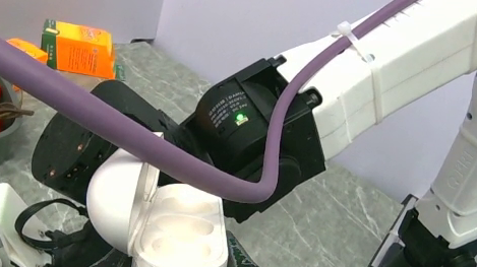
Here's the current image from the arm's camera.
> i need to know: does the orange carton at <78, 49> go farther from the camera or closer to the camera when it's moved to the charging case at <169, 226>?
closer
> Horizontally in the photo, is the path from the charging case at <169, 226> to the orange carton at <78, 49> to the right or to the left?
left
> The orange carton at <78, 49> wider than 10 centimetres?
yep
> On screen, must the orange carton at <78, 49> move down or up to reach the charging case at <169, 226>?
down
